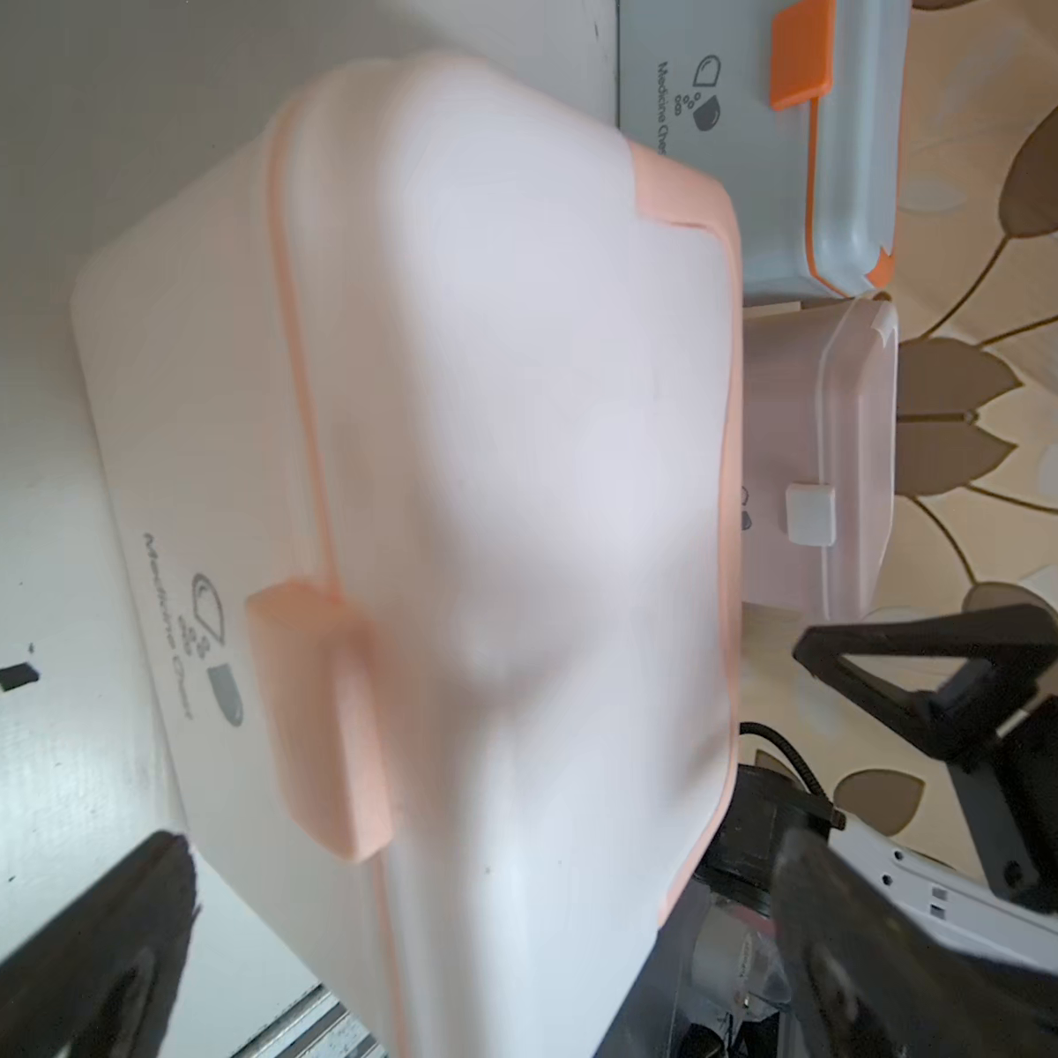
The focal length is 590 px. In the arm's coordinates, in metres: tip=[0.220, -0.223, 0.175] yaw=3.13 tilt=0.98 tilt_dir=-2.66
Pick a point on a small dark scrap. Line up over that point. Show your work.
Small dark scrap: at (8, 677)
Spot straight below the gripper: (412, 824)
Gap right in the picture ≈ -0.023 m
Gap up in the picture ≈ 0.004 m
Picture right, in the arm's axes = (cos(yaw), sin(yaw)) = (cos(3.13), sin(3.13)) = (-1.000, 0.012)
Picture up, in the arm's axes = (-sin(yaw), cos(yaw)) = (-0.012, -1.000)
Move = gap right × picture right + gap up × picture up = -0.023 × (-1.000, 0.012) + 0.004 × (-0.012, -1.000) = (0.023, -0.004) m
Target = tip + move = (0.220, -0.223) + (0.023, -0.004) = (0.243, -0.227) m
Length of the move = √(0.023² + (-0.004)²) = 0.023 m
Lined up to begin with (within 0.02 m)? 0.023 ≥ 0.02, so no
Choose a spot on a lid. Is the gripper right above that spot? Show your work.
Lid: at (819, 354)
Spot straight below the gripper: (412, 824)
Gap right in the picture ≈ 0.400 m
Gap up in the picture ≈ 0.140 m
Picture right, in the arm's axes = (cos(yaw), sin(yaw)) = (cos(3.13), sin(3.13)) = (-1.000, 0.012)
Picture up, in the arm's axes = (-sin(yaw), cos(yaw)) = (-0.012, -1.000)
Move = gap right × picture right + gap up × picture up = 0.400 × (-1.000, 0.012) + 0.140 × (-0.012, -1.000) = (-0.402, -0.135) m
Target = tip + move = (0.220, -0.223) + (-0.402, -0.135) = (-0.182, -0.358) m
Length of the move = √((-0.402)² + (-0.135)²) = 0.424 m
Lined up (within 0.02 m)? 0.424 ≥ 0.02, so no
